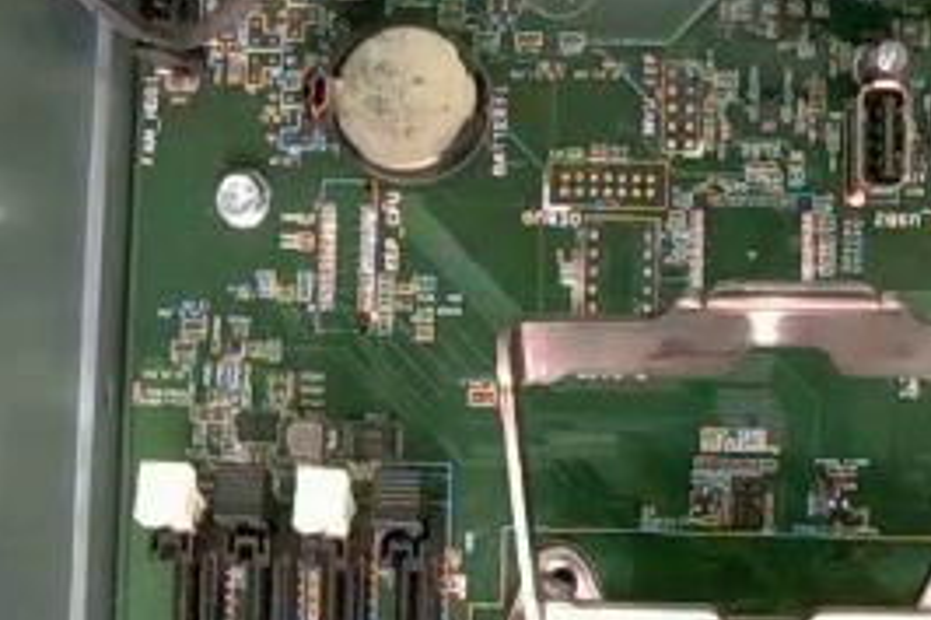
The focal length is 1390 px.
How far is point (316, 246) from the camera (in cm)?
19.6
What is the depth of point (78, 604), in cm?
18.8
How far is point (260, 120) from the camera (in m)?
0.198
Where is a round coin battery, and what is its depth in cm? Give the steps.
Position in the image: (404, 99)
Opposite edges: (358, 36), (455, 165)
Size in the image = √((455 − 358)² + (165 − 36)²) = 161 px
Actual size ≈ 2.3 cm
Distance = focal length × actual size / size in the image = 1390 × 2.3 / 161 = 19.9 cm
